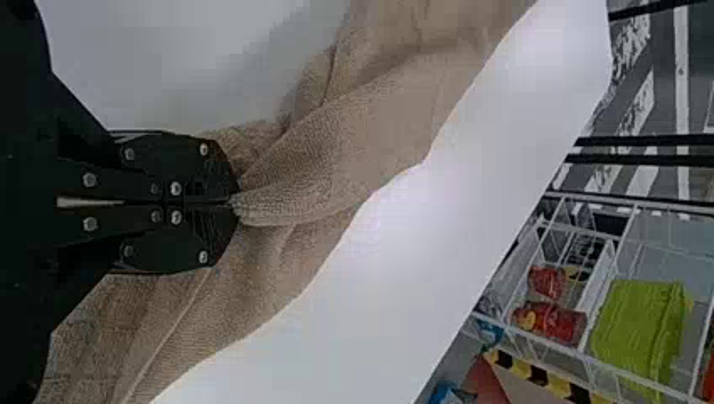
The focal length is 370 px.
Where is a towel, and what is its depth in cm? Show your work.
Pixel: (383, 86)
Endpoints: (209, 131), (334, 245)
Apparent size = √((334 − 209)² + (245 − 131)²) = 169 px
True size ≈ 11.5 cm
Depth = focal length × true size / apparent size = 370 × 11.5 / 169 = 25.2 cm
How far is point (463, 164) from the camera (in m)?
0.402
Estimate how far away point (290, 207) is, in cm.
22.3
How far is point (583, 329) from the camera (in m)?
1.334
